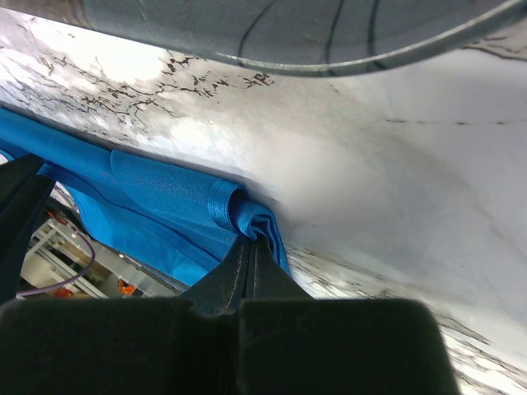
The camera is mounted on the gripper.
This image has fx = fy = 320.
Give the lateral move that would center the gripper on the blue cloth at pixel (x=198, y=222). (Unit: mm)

24 millimetres left

